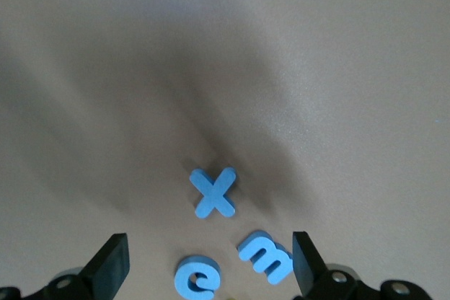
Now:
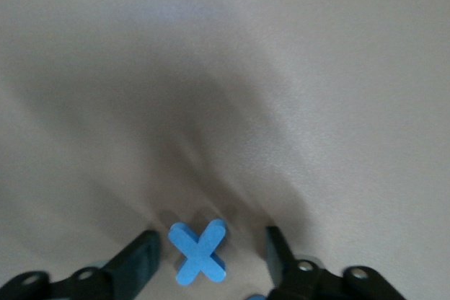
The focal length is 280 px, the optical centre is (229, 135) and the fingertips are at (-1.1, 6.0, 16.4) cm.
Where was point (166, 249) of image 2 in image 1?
[187, 189]
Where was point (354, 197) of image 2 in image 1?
[344, 154]
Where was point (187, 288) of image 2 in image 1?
[204, 221]
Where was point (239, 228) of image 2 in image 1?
[247, 174]
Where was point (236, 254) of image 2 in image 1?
[244, 196]
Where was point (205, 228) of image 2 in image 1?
[219, 174]
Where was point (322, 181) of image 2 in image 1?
[318, 139]
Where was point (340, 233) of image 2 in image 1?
[331, 183]
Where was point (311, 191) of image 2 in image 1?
[308, 147]
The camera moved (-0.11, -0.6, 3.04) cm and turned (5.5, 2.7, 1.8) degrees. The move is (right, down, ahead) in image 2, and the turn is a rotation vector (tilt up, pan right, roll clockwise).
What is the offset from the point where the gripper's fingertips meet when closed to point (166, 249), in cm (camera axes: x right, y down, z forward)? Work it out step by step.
In image 1: (187, 189)
Lens distortion: small
With the camera's turn undone = (187, 189) rotated by (-5.5, -2.7, -1.8) degrees = (174, 220)
Shift in y = 220 - 249 = -29 px
Pixels from centre = 220 - 135 = 85 px
Depth = (focal length * move down - pixels from centre * move ahead) / shift = (280 * (-0.6) - 85 * 3.04) / (-29) = (-168 - 258.4) / (-29) = -426.4 / (-29) = 14.7 cm
Right of the camera = (x - centre x) * depth / focal length = (166 - 229) * 14.7 / 280 = -3.3 cm
Down from the camera = (y - centre y) * depth / focal length = (249 - 135) * 14.7 / 280 = 6.0 cm
Offset = (right, down, depth) - fingertips = (-3.3, 6.0, 14.7) - (-1.1, 6.0, 16.4) = (-2.2, 0.0, -1.7) cm
If I closed now, would that point be between the fingertips? maybe
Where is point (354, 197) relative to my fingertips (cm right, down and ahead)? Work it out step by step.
In image 1: (344, 154)
Lens distortion: small
With the camera's turn undone = (344, 154) rotated by (-5.5, -2.7, -1.8) degrees = (331, 177)
Shift in x = 331 - 354 = -23 px
Pixels from centre = 331 - 229 = 102 px
Depth = (focal length * move right - pixels from centre * move ahead) / shift = (280 * (-0.11) - 102 * 3.04) / (-23) = (-30.8 - 310.08) / (-23) = -340.88 / (-23) = 14.8 cm
Right of the camera = (x - centre x) * depth / focal length = (354 - 229) * 14.8 / 280 = 6.6 cm
Down from the camera = (y - centre y) * depth / focal length = (197 - 135) * 14.8 / 280 = 3.3 cm
Offset = (right, down, depth) - fingertips = (6.6, 3.3, 14.8) - (-1.1, 6.0, 16.4) = (7.7, -2.7, -1.6) cm
If I closed now, would that point be between the fingertips? no
